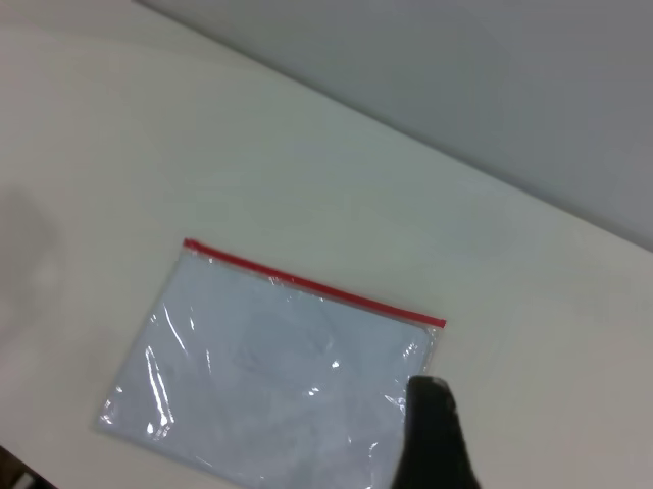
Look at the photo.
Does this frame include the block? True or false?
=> False
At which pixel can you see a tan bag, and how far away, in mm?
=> No tan bag visible
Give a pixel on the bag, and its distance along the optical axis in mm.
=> (265, 378), 668 mm
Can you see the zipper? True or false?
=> True
